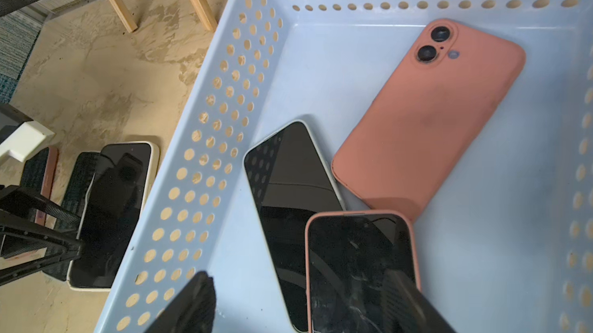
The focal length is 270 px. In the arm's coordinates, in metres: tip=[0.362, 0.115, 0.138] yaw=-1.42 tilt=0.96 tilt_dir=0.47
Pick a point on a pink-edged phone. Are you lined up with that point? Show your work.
Pink-edged phone: at (359, 262)
Where the gripper would land if it went straight down: (362, 279)
Error right in the picture ≈ -0.002 m
Error up in the picture ≈ 0.009 m
Picture right, in the arm's axes = (cos(yaw), sin(yaw)) = (cos(-1.42), sin(-1.42)) = (0.150, -0.989)
Picture up, in the arm's axes = (-sin(yaw), cos(yaw)) = (0.989, 0.150)
Move = error right × picture right + error up × picture up = -0.002 × (0.150, -0.989) + 0.009 × (0.989, 0.150) = (0.009, 0.003) m
Goal = tip + move = (0.362, 0.115) + (0.009, 0.003) = (0.371, 0.118) m
Length of the move = √(0.009² + 0.003²) = 0.009 m
Lined up (within 0.02 m)? 0.009 < 0.02, so yes
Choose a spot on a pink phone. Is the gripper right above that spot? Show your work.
Pink phone: at (429, 118)
Where the gripper would land if it went straight down: (362, 279)
Error right in the picture ≈ 0.060 m
Error up in the picture ≈ 0.103 m
Picture right, in the arm's axes = (cos(yaw), sin(yaw)) = (cos(-1.42), sin(-1.42)) = (0.150, -0.989)
Picture up, in the arm's axes = (-sin(yaw), cos(yaw)) = (0.989, 0.150)
Move = error right × picture right + error up × picture up = 0.060 × (0.150, -0.989) + 0.103 × (0.989, 0.150) = (0.111, -0.044) m
Goal = tip + move = (0.362, 0.115) + (0.111, -0.044) = (0.473, 0.071) m
Length of the move = √(0.111² + (-0.044)²) = 0.119 m
Lined up (within 0.02 m)? 0.119 ≥ 0.02, so no
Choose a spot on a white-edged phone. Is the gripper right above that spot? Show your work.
White-edged phone: at (293, 205)
Where the gripper would land if it went straight down: (362, 279)
Error right in the picture ≈ -0.054 m
Error up in the picture ≈ 0.052 m
Picture right, in the arm's axes = (cos(yaw), sin(yaw)) = (cos(-1.42), sin(-1.42)) = (0.150, -0.989)
Picture up, in the arm's axes = (-sin(yaw), cos(yaw)) = (0.989, 0.150)
Move = error right × picture right + error up × picture up = -0.054 × (0.150, -0.989) + 0.052 × (0.989, 0.150) = (0.043, 0.061) m
Goal = tip + move = (0.362, 0.115) + (0.043, 0.061) = (0.405, 0.176) m
Length of the move = √(0.043² + 0.061²) = 0.075 m
Lined up (within 0.02 m)? 0.075 ≥ 0.02, so no
